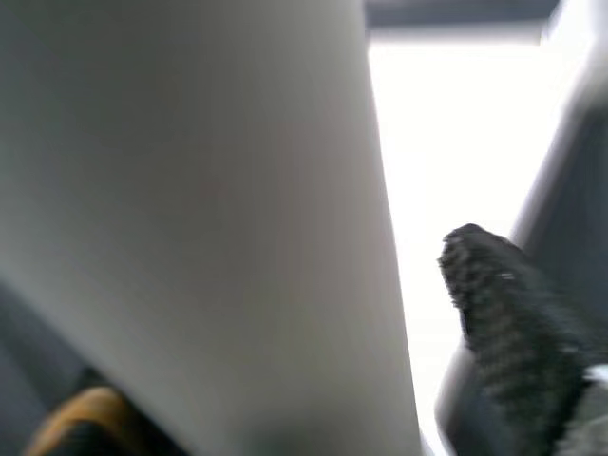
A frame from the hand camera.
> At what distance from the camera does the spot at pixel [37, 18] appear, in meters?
0.025 m from the camera.
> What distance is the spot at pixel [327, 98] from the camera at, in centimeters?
About 3.5 cm.
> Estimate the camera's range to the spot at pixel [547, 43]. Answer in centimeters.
The spot at pixel [547, 43] sits about 27.7 cm away.
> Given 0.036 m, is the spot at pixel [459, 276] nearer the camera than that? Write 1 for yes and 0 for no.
0
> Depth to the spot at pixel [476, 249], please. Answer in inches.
It's roughly 3.1 in from the lens.
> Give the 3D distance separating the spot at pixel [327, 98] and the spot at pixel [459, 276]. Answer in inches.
About 2.4 in, straight-line.
